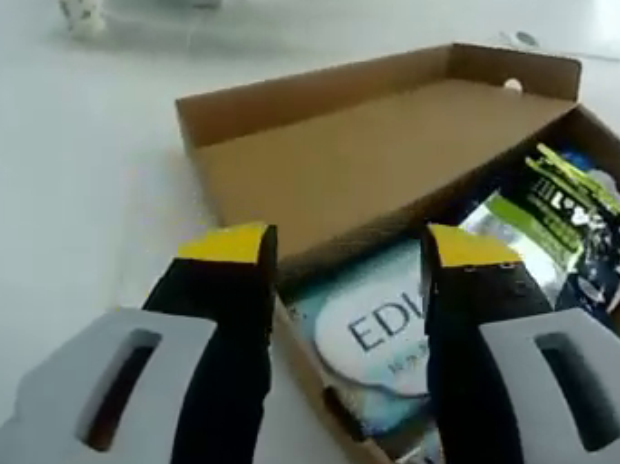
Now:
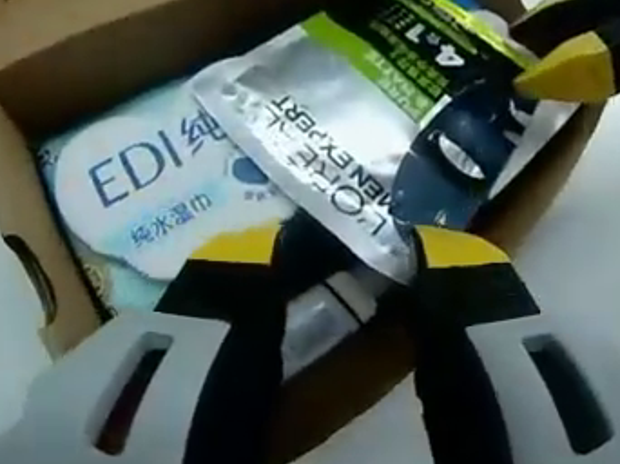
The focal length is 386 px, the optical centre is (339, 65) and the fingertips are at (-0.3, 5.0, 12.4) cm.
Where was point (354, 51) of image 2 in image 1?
[522, 222]
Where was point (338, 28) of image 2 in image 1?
[508, 204]
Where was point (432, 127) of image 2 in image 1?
[573, 272]
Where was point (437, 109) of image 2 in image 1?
[576, 258]
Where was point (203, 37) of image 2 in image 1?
[417, 215]
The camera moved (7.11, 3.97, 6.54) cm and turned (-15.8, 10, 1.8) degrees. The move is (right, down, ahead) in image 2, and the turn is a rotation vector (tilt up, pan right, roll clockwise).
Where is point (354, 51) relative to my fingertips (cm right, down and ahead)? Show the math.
Match in image 1: (522, 222)
Lens distortion: too large to triangulate
Depth ≈ 18.0 cm
Right of the camera = (x - centre x) * depth / focal length = (354 - 339) * 18.0 / 386 = 0.7 cm
Down from the camera = (y - centre y) * depth / focal length = (51 - 65) * 18.0 / 386 = -0.7 cm
Offset = (right, down, depth) - fingertips = (0.7, -0.7, 18.0) - (-0.3, 5.0, 12.4) = (1.0, -5.7, 5.6) cm
Between the fingers? no
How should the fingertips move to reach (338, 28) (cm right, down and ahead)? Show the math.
Match in image 1: (508, 204)
Lens distortion: too large to triangulate
Depth ≈ 18.9 cm
Right of the camera = (x - centre x) * depth / focal length = (338 - 339) * 18.9 / 386 = 0.0 cm
Down from the camera = (y - centre y) * depth / focal length = (28 - 65) * 18.9 / 386 = -1.8 cm
Offset = (right, down, depth) - fingertips = (0.0, -1.8, 18.9) - (-0.3, 5.0, 12.4) = (0.3, -6.8, 6.5) cm
Between the fingers? no
